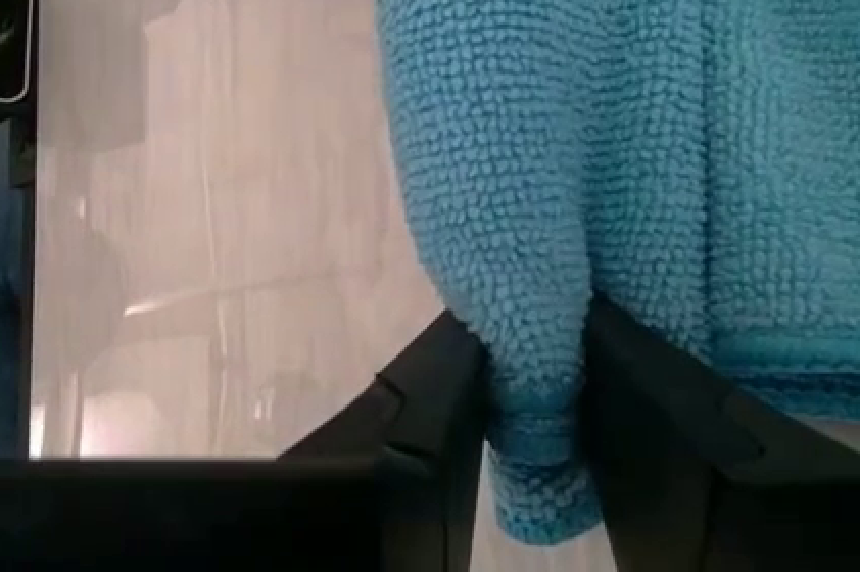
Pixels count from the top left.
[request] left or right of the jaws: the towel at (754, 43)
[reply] Pretty sure it's right.
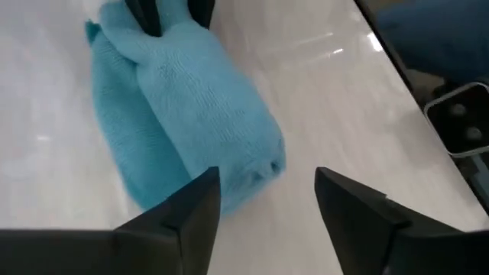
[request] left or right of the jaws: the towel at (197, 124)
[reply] Pretty sure it's left.
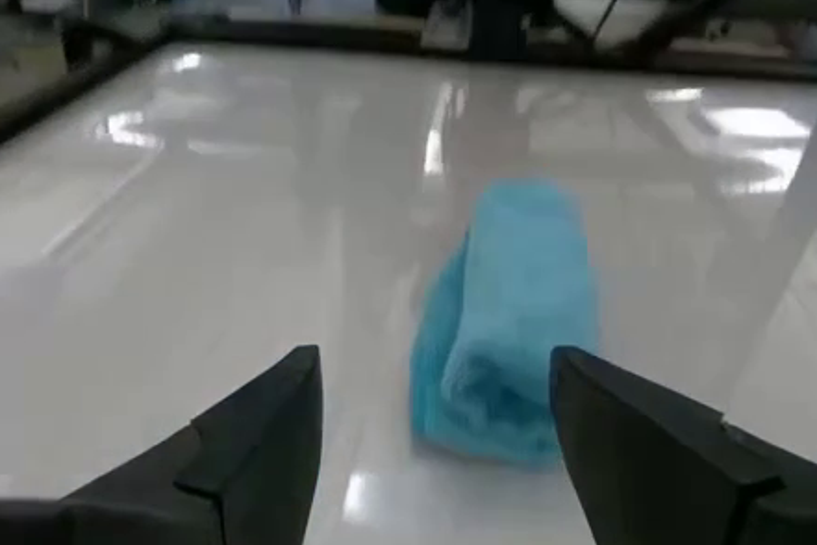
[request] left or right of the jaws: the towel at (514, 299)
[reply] Pretty sure it's right.
